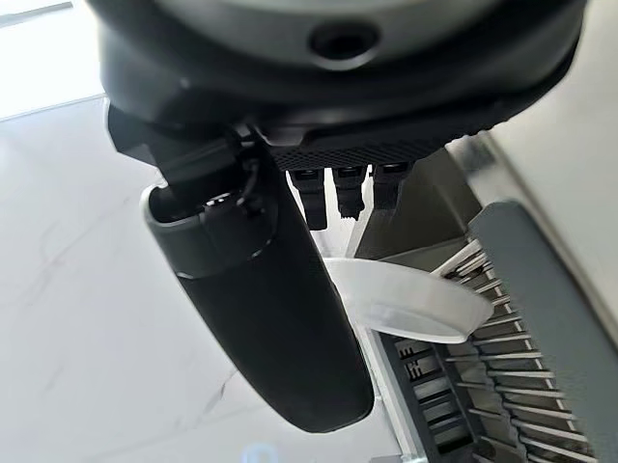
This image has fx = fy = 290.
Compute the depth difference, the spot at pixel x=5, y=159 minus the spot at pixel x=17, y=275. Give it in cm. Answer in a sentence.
The spot at pixel x=5, y=159 is more remote from the camera than the spot at pixel x=17, y=275 by 11 cm.
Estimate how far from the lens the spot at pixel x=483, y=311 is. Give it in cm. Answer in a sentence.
Judging by eye, the spot at pixel x=483, y=311 is 23 cm from the camera.
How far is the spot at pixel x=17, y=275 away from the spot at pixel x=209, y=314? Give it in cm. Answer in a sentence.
Measured in 3D, the distance from the spot at pixel x=17, y=275 to the spot at pixel x=209, y=314 is 80 cm.
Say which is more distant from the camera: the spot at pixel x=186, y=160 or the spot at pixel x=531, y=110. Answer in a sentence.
Seen from the camera, of the spot at pixel x=186, y=160 and the spot at pixel x=531, y=110 the further one is the spot at pixel x=531, y=110.
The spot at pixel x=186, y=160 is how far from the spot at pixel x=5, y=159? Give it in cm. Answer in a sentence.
The segment joining the spot at pixel x=5, y=159 and the spot at pixel x=186, y=160 has a length of 100 cm.
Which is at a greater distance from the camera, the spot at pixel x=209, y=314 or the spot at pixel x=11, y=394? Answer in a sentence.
Between the spot at pixel x=209, y=314 and the spot at pixel x=11, y=394, the object deeper in the scene is the spot at pixel x=11, y=394.
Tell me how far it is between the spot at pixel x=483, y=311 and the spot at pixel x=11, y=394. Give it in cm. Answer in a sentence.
The estimated distance from the spot at pixel x=11, y=394 to the spot at pixel x=483, y=311 is 78 cm.
